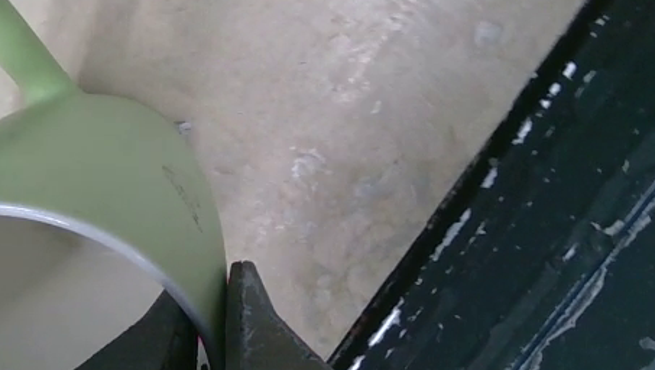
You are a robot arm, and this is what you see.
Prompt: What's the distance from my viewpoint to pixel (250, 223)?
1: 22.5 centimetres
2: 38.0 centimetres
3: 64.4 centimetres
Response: 1

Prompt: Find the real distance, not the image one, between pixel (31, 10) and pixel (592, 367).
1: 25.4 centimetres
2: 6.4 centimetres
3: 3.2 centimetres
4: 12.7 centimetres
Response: 1

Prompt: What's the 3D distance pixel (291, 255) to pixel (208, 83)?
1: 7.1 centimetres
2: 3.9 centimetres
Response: 1

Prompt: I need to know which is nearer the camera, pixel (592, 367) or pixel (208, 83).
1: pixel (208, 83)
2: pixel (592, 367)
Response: 1

